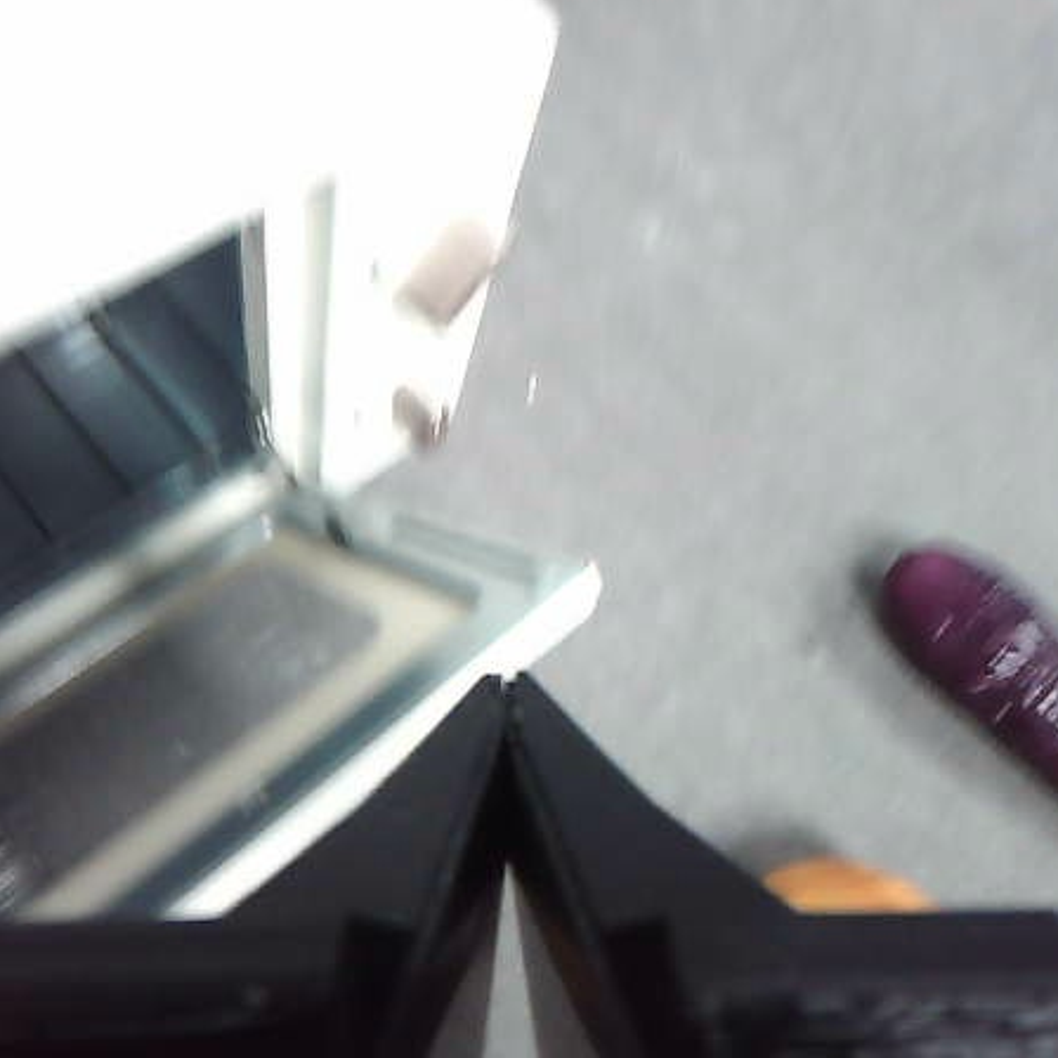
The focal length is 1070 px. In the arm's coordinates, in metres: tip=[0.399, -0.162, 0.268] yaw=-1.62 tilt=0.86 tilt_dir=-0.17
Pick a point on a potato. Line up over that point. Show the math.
Potato: at (846, 884)
Going straight down, the gripper lands at: (399, 958)
Error right in the image ~ 0.136 m
Error up in the image ~ 0.020 m
Image right, in the arm's axes = (cos(yaw), sin(yaw)) = (cos(-1.62), sin(-1.62)) = (-0.049, -0.999)
Image up, in the arm's axes = (-sin(yaw), cos(yaw)) = (0.999, -0.049)
Move = error right * image right + error up * image up = 0.136 * (-0.049, -0.999) + 0.020 * (0.999, -0.049) = (0.013, -0.137) m
Target = tip + move = (0.399, -0.162) + (0.013, -0.137) = (0.412, -0.299) m
Length of the move = sqrt(0.013**2 + (-0.137)**2) = 0.138 m
Lined up before moving (within 0.02 m)? 0.138 >= 0.02, so no
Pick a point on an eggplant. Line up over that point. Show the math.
Eggplant: at (1052, 712)
Going straight down, the gripper lands at: (399, 958)
Error right in the image ~ 0.232 m
Error up in the image ~ 0.084 m
Image right, in the arm's axes = (cos(yaw), sin(yaw)) = (cos(-1.62), sin(-1.62)) = (-0.049, -0.999)
Image up, in the arm's axes = (-sin(yaw), cos(yaw)) = (0.999, -0.049)
Move = error right * image right + error up * image up = 0.232 * (-0.049, -0.999) + 0.084 * (0.999, -0.049) = (0.073, -0.236) m
Target = tip + move = (0.399, -0.162) + (0.073, -0.236) = (0.472, -0.398) m
Length of the move = sqrt(0.073**2 + (-0.236)**2) = 0.247 m
Lined up before moving (within 0.02 m)? 0.247 >= 0.02, so no
